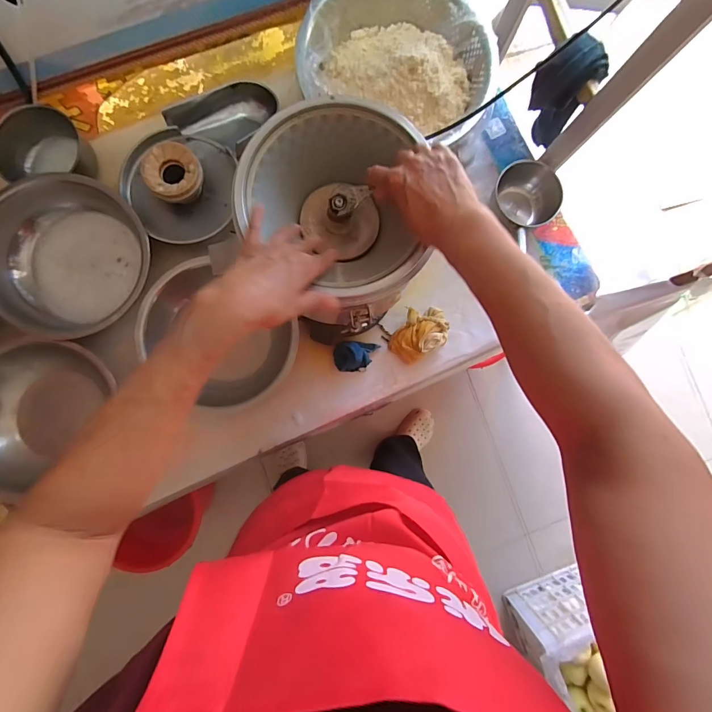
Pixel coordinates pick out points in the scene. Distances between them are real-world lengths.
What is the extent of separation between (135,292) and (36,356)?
22.5 cm

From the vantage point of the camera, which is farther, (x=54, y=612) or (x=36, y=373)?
(x=36, y=373)

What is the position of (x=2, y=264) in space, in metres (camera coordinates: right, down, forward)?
(-0.697, -0.181, 0.742)

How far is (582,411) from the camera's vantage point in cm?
24.7

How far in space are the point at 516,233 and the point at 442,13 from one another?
521 millimetres

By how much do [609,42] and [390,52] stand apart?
4.286 ft

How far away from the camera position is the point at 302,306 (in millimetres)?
377

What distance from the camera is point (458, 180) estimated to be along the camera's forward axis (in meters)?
0.366

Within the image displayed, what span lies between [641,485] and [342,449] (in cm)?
126.5

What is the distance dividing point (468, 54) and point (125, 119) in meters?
0.801

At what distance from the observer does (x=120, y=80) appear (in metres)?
0.816

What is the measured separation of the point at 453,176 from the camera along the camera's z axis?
0.369m

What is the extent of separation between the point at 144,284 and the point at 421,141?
60.3 centimetres

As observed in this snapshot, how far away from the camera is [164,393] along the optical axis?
291 mm

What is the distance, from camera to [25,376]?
76.0 cm

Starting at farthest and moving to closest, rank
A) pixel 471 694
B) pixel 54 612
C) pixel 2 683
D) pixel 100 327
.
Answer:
pixel 100 327 > pixel 54 612 > pixel 2 683 > pixel 471 694

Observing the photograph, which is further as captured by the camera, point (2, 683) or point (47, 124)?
point (47, 124)

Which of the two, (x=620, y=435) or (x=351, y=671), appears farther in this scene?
(x=620, y=435)

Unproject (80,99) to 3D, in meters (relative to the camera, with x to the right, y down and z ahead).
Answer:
(-0.594, -0.555, 0.813)

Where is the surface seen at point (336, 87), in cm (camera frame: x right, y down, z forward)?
(-4.0, -56.8, 79.8)

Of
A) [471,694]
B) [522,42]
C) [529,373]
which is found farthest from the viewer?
[522,42]

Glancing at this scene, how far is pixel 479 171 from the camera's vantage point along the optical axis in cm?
88.8

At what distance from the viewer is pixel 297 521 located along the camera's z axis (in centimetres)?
42.7
